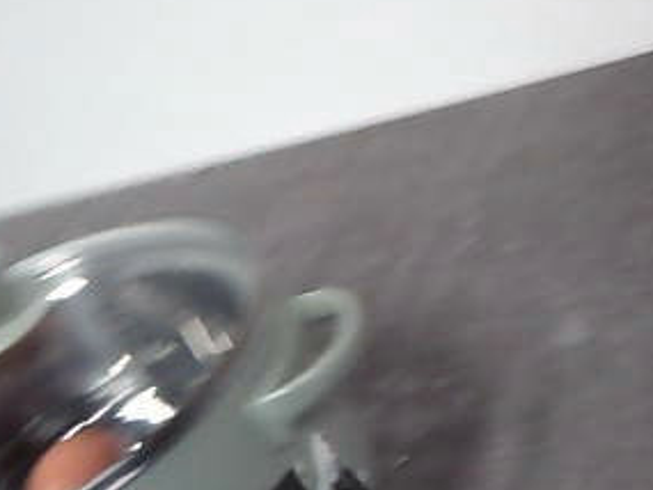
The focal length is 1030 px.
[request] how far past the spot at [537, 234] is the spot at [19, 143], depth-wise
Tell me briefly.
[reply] Roughly 42 cm farther from the camera.
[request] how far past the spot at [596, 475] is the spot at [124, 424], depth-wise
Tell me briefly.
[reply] Roughly 7 cm.
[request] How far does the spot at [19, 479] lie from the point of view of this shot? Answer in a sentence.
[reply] I'd say 50 cm.
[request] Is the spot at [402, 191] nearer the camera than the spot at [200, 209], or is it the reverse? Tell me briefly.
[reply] Should be the spot at [402, 191].
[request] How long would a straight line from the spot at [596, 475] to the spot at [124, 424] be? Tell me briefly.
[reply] Estimated: 23 cm.
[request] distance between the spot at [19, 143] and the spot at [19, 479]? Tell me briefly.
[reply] Roughly 62 cm.
